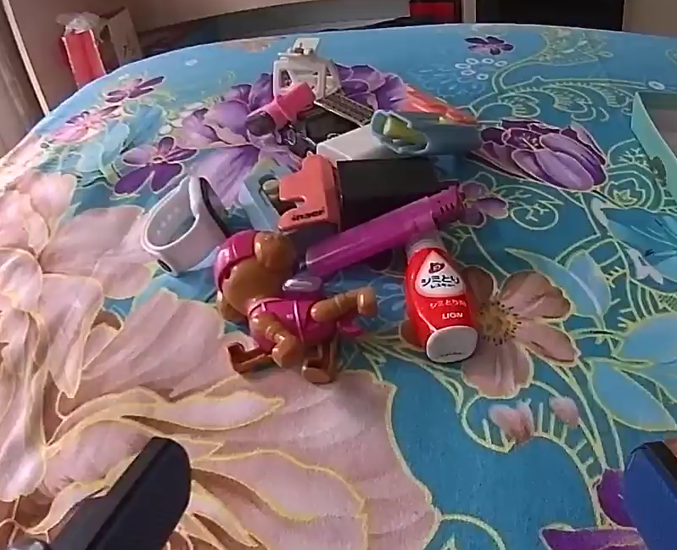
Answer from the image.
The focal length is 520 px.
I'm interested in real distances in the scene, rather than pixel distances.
Distance between point (x=570, y=71) and point (x=116, y=292) please
Answer in a sentence. The distance is about 39.1 cm.
Depth reading at point (x=256, y=437)? Tell me briefly. About 19.9 cm.
Distance from point (x=193, y=156) to point (x=334, y=159)? Tell me briefly. About 13.1 cm apart.
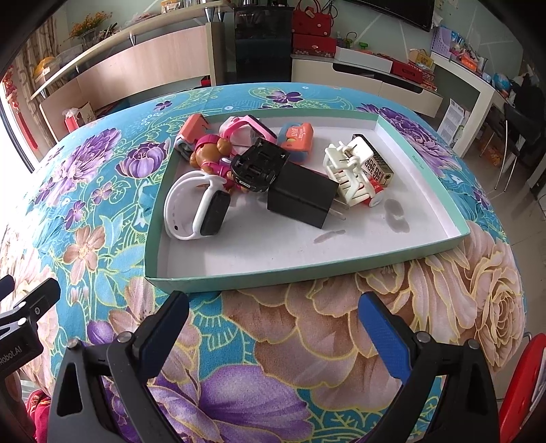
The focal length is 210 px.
Distance between point (x=159, y=146) and point (x=338, y=83) please
Answer in a sentence. The distance is about 135.0 cm.
Depth reading at point (x=361, y=139)? Tell me briefly. About 14.6 cm.
Distance from point (x=307, y=340) to point (x=381, y=220)? Tell me briefly. About 12.9 cm apart.
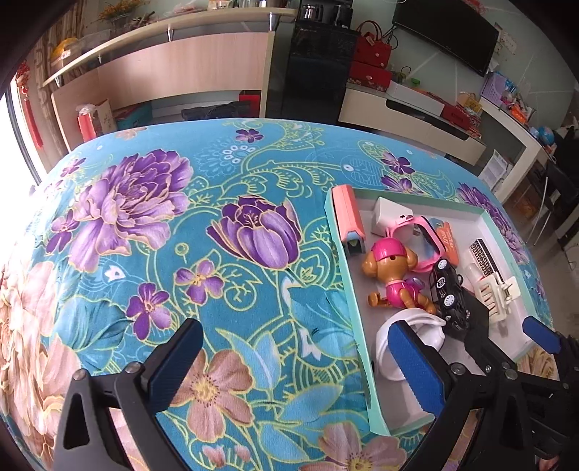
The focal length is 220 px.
Distance between point (x=108, y=239) and point (x=436, y=183) please
Answer in a sentence. The distance is about 49.4 cm.
Depth reading at point (x=133, y=99)? Tell me briefly. About 92.0 cm.
Distance from point (x=255, y=312) to point (x=133, y=99)? Tell me briefly. About 170.2 cm apart.
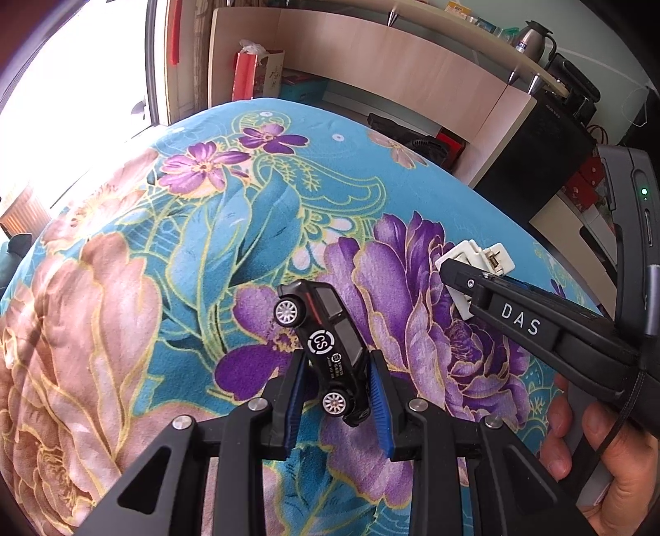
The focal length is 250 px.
Distance between point (x=266, y=90) and point (x=378, y=95) please
Answer in a sentence. The distance is about 55.8 cm.
Depth reading at point (x=376, y=466)? Tell me briefly. About 11.0 cm.
Distance from point (x=472, y=397) to point (x=376, y=466)? Tell me briefly. About 8.3 cm apart.
